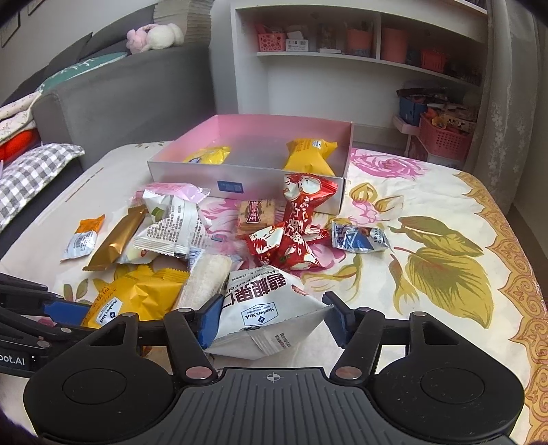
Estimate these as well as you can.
For the white pecan kernel packet at (271, 305) and the spot at pixel (332, 165), whose distance to the camera is larger?
A) the spot at pixel (332, 165) B) the white pecan kernel packet at (271, 305)
Answer: A
Please tell me the depth of the pink-lined box at (184, 171) as seen from the camera.
A) 0.07 m B) 0.14 m C) 0.60 m D) 0.29 m
Answer: D
The sofa at (119, 93) is how far from the spot at pixel (471, 244)?
A) 0.46 m B) 2.82 m C) 1.54 m D) 0.84 m
Answer: D
Please report the distance between the lens and the spot at pixel (173, 111).
A) 0.09 m B) 0.19 m C) 0.81 m D) 0.39 m
Answer: C
depth from camera for the sofa at (119, 93)
A) 0.54 m B) 0.27 m
Answer: A
Which of the blue-white packet at (359, 236) and the spot at pixel (254, 345) is the camera farther from?
A) the blue-white packet at (359, 236) B) the spot at pixel (254, 345)
Answer: A
If I drew a straight line from the blue-white packet at (359, 236) to the white pecan kernel packet at (271, 305), how long would it be?
A) 0.14 m B) 0.22 m
Answer: A
Depth reading at the spot at pixel (189, 284)?
A) 0.34 m B) 0.17 m
Answer: B
